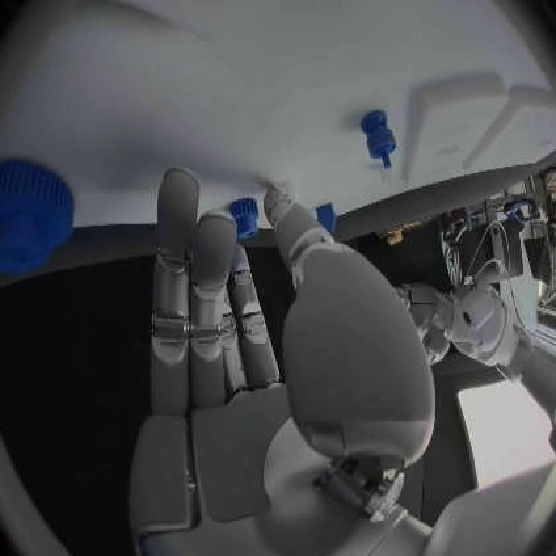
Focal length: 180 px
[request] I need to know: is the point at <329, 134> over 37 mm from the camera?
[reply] Yes
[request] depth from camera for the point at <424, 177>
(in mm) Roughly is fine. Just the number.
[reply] 132
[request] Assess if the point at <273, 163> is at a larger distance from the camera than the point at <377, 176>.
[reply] No
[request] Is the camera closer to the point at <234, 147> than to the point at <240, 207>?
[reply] Yes
